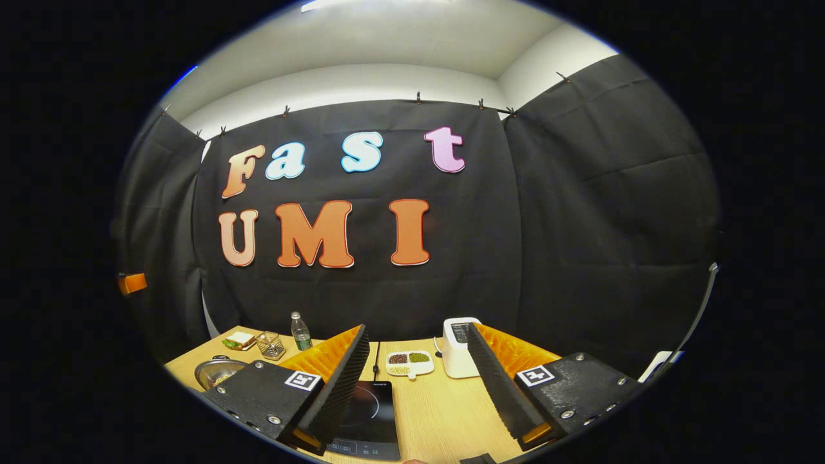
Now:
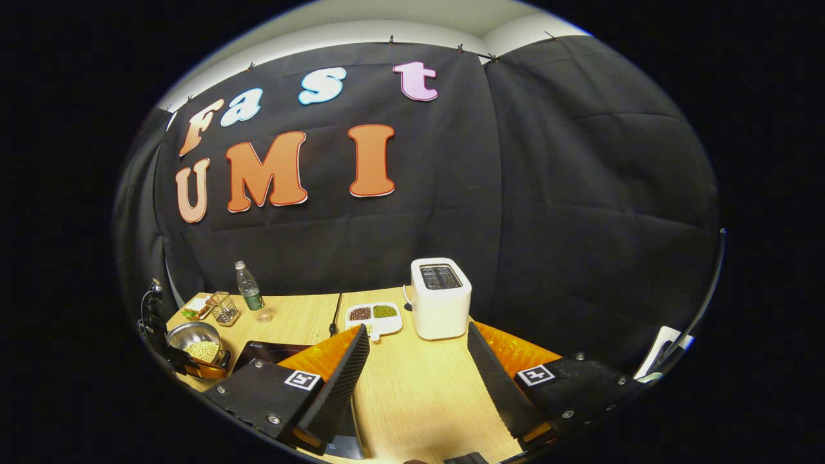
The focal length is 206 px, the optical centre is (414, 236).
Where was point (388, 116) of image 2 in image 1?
[423, 189]
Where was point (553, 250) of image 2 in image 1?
[564, 304]
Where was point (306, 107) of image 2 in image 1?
[349, 175]
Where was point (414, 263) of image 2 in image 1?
[446, 321]
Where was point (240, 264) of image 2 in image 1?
[295, 314]
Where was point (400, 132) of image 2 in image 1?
[433, 205]
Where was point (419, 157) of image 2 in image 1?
[451, 228]
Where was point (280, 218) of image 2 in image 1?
[327, 277]
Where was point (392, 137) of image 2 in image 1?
[427, 211]
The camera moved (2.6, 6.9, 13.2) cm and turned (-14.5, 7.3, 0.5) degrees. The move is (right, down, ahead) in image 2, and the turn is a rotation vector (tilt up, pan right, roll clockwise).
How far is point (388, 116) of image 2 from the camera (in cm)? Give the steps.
In image 1: (423, 189)
Lens distortion: too large to triangulate
Depth ≈ 62.0 cm
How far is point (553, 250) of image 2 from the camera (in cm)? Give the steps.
In image 1: (564, 304)
Lens distortion: too large to triangulate
Depth ≈ 57.6 cm
